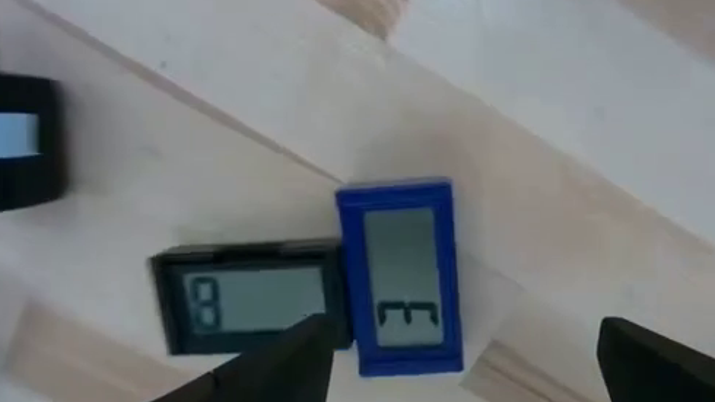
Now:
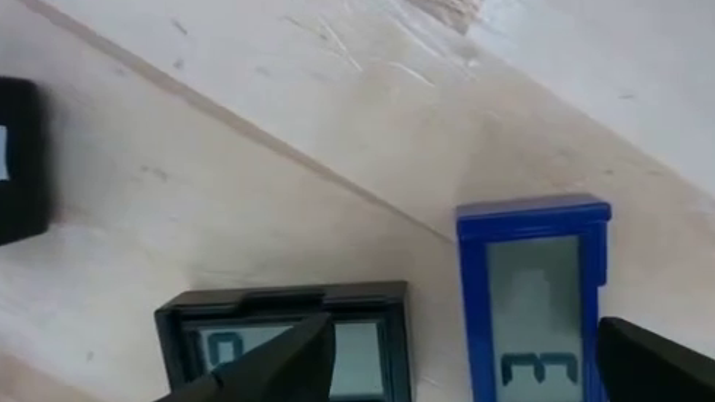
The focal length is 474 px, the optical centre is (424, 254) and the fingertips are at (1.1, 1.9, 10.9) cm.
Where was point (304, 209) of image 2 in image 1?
[265, 180]
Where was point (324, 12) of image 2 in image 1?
[280, 21]
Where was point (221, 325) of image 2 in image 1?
[200, 270]
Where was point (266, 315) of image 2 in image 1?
[235, 262]
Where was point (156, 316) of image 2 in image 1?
[148, 262]
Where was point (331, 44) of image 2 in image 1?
[285, 46]
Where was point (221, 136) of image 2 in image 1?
[198, 122]
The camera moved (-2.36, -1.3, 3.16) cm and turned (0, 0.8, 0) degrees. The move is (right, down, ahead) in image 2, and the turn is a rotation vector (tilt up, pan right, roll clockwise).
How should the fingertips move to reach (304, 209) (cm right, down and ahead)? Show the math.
In image 1: (265, 180)
Lens distortion: small
With the camera's turn undone = (265, 180) rotated by (0, -0.8, 0) degrees = (258, 180)
Disparity in x = 258 - 304 = -46 px
Pixels from centre = 258 - 424 = -166 px
Depth = (focal length × move right - pixels from centre × move ahead) / disparity = (474 × (-2.36) - (-166) × 3.16) / (-46) = (-1118.64 - (-524.56)) / (-46) = -594.08 / (-46) = 12.9 cm
Right of the camera = (x - centre x) × depth / focal length = (304 - 424) × 12.9 / 474 = -3.3 cm
Down from the camera = (y - centre y) × depth / focal length = (209 - 254) × 12.9 / 474 = -1.2 cm
From the fingertips = (right, down, depth) - fingertips = (-3.3, -1.2, 12.9) - (1.1, 1.9, 10.9) = (-4.4, -3.1, 2.0) cm
Between the fingers? no
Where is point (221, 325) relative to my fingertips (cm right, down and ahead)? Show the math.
In image 1: (200, 270)
Lens distortion: small
With the camera's turn undone = (200, 270) rotated by (0, -0.8, 0) degrees = (192, 270)
Disparity in y = 270 - 325 = -55 px
Pixels from centre = 270 - 254 = 16 px
Depth = (focal length × move down - pixels from centre × move ahead) / disparity = (474 × (-1.3) - 16 × 3.16) / (-55) = (-616.2 - 50.56) / (-55) = -666.76 / (-55) = 12.1 cm
Right of the camera = (x - centre x) × depth / focal length = (221 - 424) × 12.1 / 474 = -5.2 cm
Down from the camera = (y - centre y) × depth / focal length = (325 - 254) × 12.1 / 474 = 1.8 cm
From the fingertips = (right, down, depth) - fingertips = (-5.2, 1.8, 12.1) - (1.1, 1.9, 10.9) = (-6.3, -0.1, 1.2) cm
Between the fingers? no
